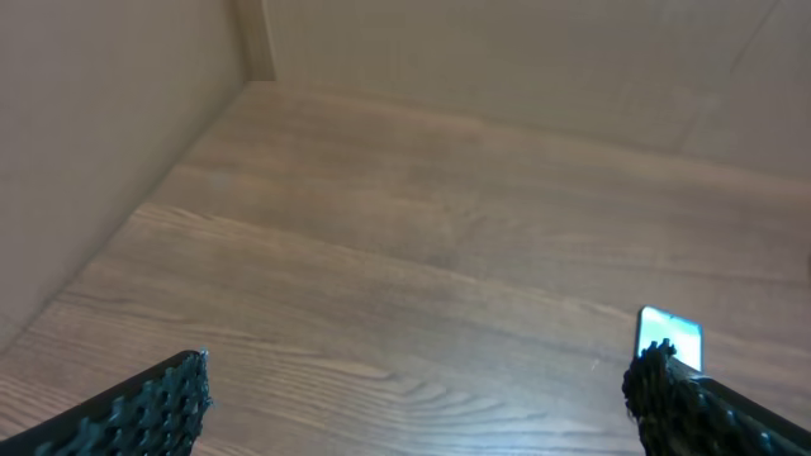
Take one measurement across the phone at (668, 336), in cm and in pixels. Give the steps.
Actual size ~ 8.3 cm
Opposite edges: (637, 329), (703, 345)
Apparent size = sqrt((703 - 637)**2 + (345 - 329)**2) = 68 px
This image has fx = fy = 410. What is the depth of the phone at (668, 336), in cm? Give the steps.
Distance from the camera = focal length * actual size / apparent size = 410 * 8.3 / 68 = 50.0 cm
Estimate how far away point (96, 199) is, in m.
0.59
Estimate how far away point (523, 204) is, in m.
0.68
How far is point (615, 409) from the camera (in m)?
0.48
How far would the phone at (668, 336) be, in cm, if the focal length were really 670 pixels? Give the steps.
Distance from the camera = focal length * actual size / apparent size = 670 * 8.3 / 68 = 81.8 cm
